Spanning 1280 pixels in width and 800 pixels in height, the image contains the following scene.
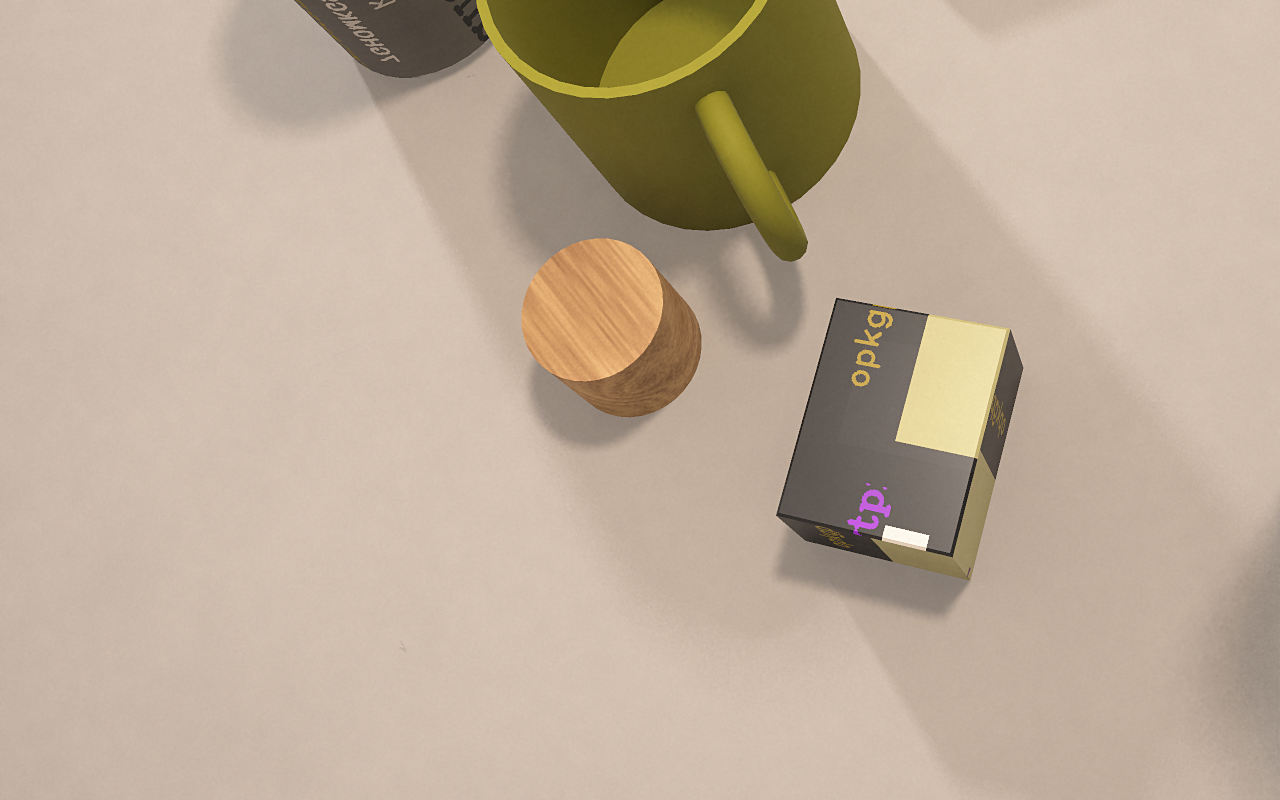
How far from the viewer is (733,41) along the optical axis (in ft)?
1.30

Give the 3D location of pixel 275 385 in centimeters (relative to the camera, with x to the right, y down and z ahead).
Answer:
(-12.2, -0.5, 52.2)

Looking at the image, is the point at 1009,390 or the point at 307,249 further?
the point at 307,249

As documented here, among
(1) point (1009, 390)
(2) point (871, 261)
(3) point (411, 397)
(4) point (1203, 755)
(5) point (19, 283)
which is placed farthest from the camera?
(5) point (19, 283)

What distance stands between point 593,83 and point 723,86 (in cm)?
10.5

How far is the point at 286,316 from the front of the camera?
0.53m

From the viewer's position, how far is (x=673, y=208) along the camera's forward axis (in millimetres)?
473

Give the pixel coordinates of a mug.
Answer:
(672, 115)

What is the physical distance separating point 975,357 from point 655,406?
10.5cm

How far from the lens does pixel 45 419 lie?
550 millimetres

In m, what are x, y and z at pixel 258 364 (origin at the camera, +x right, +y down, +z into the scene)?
(-0.129, -0.012, 0.527)

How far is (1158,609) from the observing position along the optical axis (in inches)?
16.23

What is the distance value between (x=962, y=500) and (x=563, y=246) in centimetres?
16.6

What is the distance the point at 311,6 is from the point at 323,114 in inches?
2.24

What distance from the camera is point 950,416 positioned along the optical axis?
40.7 centimetres

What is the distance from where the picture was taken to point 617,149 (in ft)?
1.43

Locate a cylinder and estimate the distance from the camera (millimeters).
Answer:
[611, 328], 444 millimeters

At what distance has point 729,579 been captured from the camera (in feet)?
1.49

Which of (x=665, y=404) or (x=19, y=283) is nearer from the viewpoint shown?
(x=665, y=404)
